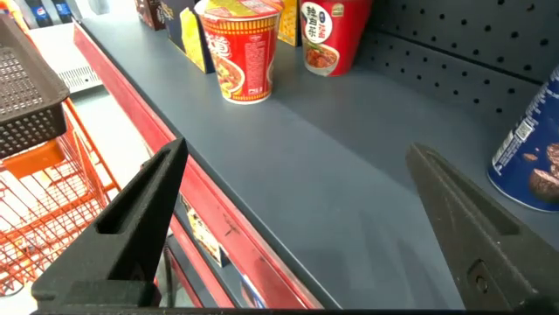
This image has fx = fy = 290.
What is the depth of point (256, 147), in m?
0.307
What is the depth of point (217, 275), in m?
0.569
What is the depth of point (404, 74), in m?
0.406
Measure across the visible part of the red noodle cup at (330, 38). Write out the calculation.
Actual size ≈ 7.9 cm
Edge pixels: (302, 38), (359, 38)
Apparent size = 359 - 302 = 57 px
